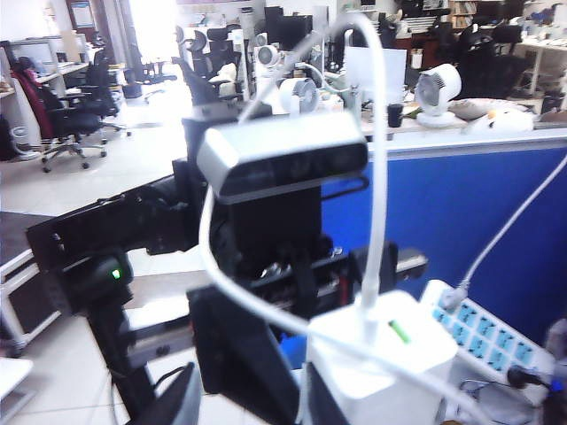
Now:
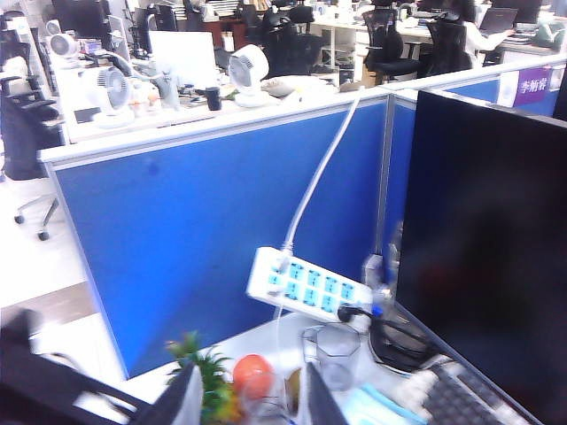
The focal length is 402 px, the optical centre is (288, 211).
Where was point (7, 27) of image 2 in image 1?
[227, 38]
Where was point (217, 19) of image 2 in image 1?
[409, 36]
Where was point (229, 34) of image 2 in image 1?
[419, 51]
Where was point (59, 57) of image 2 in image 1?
[262, 66]
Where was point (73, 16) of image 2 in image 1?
[280, 30]
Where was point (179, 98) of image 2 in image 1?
[361, 112]
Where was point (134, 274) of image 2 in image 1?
hidden
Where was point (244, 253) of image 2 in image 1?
[413, 282]
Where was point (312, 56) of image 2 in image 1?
[511, 78]
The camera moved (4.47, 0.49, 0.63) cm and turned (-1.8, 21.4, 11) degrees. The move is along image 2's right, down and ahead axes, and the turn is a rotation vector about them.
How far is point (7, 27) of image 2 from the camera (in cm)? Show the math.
Same point in image 1: (227, 38)
Lens distortion: small
With the camera's turn undone = (227, 38) rotated by (1.8, -21.4, -11) degrees = (12, 27)
Disparity in x = 12 - 7 = 5 px, too small to triangulate
Depth by eye ~ 304.4 cm
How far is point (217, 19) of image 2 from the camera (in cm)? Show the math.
Same point in image 1: (409, 36)
Lens distortion: small
With the camera's turn undone = (409, 36) rotated by (1.8, -21.4, -11) degrees = (221, 20)
Disparity in x = 221 - 217 = 4 px, too small to triangulate
Depth by eye ~ 501.1 cm
